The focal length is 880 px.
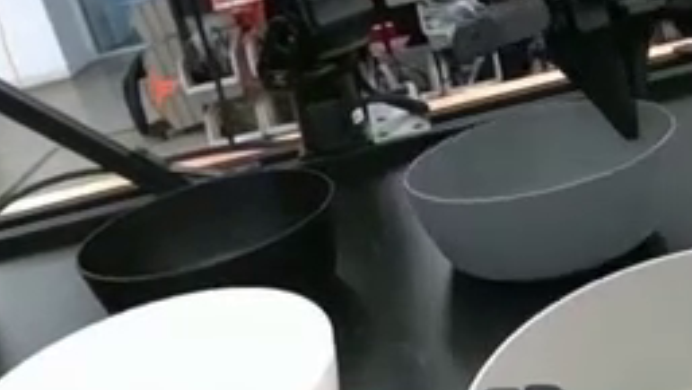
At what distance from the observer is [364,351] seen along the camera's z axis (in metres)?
0.456

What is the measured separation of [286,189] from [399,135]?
186 millimetres

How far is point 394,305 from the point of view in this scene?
494 millimetres

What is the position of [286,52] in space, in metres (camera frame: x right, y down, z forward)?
(-0.046, -0.115, 0.740)

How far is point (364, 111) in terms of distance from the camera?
770mm

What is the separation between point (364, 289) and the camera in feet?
1.715

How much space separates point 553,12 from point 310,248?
0.653 ft

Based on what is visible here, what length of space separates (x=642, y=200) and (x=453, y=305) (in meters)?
0.121

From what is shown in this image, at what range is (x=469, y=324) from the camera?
0.451 meters

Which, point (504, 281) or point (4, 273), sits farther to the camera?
point (4, 273)

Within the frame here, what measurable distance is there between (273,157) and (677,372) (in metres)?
0.555

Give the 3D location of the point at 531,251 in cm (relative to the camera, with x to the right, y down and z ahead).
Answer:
(10.3, 3.1, 46.9)

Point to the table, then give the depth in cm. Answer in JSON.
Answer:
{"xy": [410, 364], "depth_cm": 43.0}

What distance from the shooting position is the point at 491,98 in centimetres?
81.4

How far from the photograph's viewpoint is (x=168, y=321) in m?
0.422

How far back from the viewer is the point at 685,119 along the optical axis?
67.4 centimetres
